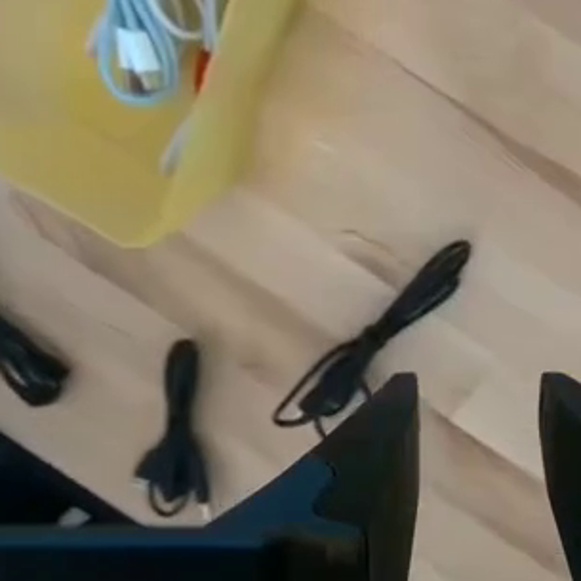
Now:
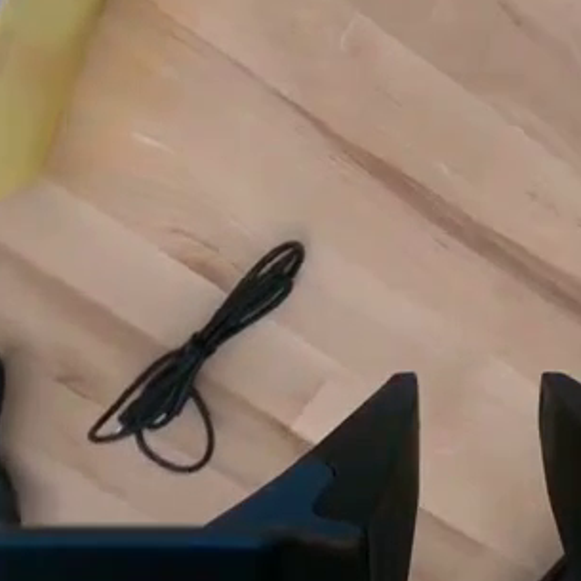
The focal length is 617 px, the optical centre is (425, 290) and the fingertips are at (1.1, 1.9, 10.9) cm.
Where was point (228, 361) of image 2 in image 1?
[395, 354]
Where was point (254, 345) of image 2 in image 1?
[419, 340]
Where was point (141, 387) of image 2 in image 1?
[318, 376]
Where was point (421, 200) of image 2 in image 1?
out of view
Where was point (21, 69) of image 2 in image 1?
[228, 89]
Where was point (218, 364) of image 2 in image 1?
[386, 357]
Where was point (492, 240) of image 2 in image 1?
out of view
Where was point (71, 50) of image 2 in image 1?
[265, 67]
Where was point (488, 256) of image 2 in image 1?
out of view
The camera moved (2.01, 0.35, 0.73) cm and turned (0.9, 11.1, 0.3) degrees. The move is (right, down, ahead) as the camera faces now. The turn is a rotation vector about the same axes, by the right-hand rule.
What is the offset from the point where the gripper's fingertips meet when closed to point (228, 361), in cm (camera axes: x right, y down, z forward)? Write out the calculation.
In image 1: (395, 354)
Lens distortion: small
Corrected for the turn = (395, 354) rotated by (-0.9, -11.1, -0.3) degrees = (273, 366)
Disparity in x = 273 - 228 = 45 px
Pixels from centre = 273 - 425 = -152 px
Depth = (focal length * move right - pixels from centre * move ahead) / disparity = (617 * 2.01 - (-152) * 0.73) / 45 = (1240.17 - (-110.96)) / 45 = 1351.13 / 45 = 30.0 cm
Right of the camera = (x - centre x) * depth / focal length = (228 - 425) * 30.0 / 617 = -9.6 cm
Down from the camera = (y - centre y) * depth / focal length = (361 - 290) * 30.0 / 617 = 3.5 cm
From the fingertips = (right, down, depth) - fingertips = (-9.6, 3.5, 30.0) - (1.1, 1.9, 10.9) = (-10.7, 1.6, 19.1) cm
Would closing now pinch that exact spot? no
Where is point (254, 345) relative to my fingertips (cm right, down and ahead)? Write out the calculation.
In image 1: (419, 340)
Lens distortion: small
Corrected for the turn = (419, 340) rotated by (-0.9, -11.1, -0.3) degrees = (298, 351)
Disparity in x = 298 - 254 = 44 px
Pixels from centre = 298 - 425 = -127 px
Depth = (focal length * move right - pixels from centre * move ahead) / disparity = (617 * 2.01 - (-127) * 0.73) / 44 = (1240.17 - (-92.71)) / 44 = 1332.88 / 44 = 30.3 cm
Right of the camera = (x - centre x) * depth / focal length = (254 - 425) * 30.3 / 617 = -8.4 cm
Down from the camera = (y - centre y) * depth / focal length = (345 - 290) * 30.3 / 617 = 2.7 cm
From the fingertips = (right, down, depth) - fingertips = (-8.4, 2.7, 30.3) - (1.1, 1.9, 10.9) = (-9.5, 0.8, 19.4) cm
Would closing now pinch that exact spot? no
